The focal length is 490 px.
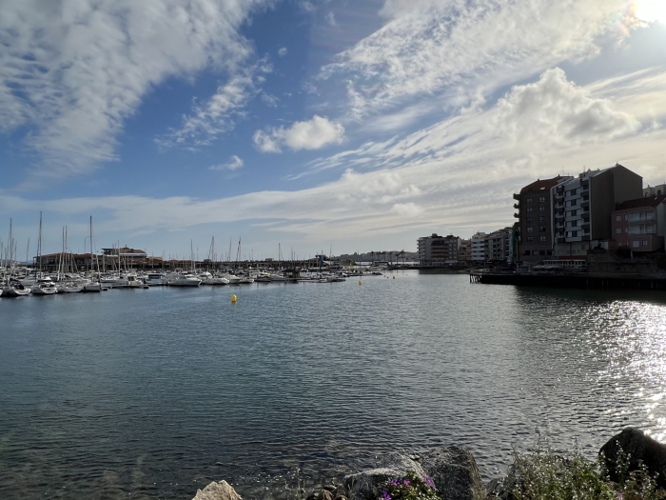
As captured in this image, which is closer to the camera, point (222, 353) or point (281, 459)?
point (281, 459)

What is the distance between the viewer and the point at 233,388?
20205 mm

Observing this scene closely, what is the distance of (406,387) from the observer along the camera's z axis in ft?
64.5

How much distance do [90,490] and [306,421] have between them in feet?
21.4

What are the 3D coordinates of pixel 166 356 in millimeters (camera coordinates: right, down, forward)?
(-9224, 5935, 27395)

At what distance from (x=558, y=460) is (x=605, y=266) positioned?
73.4 m

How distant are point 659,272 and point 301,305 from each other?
4899cm

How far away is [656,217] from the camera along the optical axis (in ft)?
235

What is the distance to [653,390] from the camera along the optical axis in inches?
730

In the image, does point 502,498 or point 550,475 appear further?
point 502,498

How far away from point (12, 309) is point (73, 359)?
3579 centimetres

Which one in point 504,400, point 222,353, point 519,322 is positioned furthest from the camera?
point 519,322

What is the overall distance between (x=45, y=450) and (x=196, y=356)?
43.8 feet

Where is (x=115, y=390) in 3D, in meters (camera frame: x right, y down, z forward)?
(-8.84, 5.72, 20.21)

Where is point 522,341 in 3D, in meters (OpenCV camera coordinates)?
(11.66, 5.61, 29.46)

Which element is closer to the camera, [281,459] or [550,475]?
[550,475]

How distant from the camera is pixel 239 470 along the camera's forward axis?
41.0 ft

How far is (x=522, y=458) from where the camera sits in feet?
32.2

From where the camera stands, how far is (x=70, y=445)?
1431 centimetres

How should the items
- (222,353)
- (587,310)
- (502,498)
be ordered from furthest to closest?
(587,310)
(222,353)
(502,498)

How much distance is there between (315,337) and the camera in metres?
33.4

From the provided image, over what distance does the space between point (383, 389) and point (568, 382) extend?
7.63 metres

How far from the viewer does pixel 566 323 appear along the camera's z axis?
37.4 m
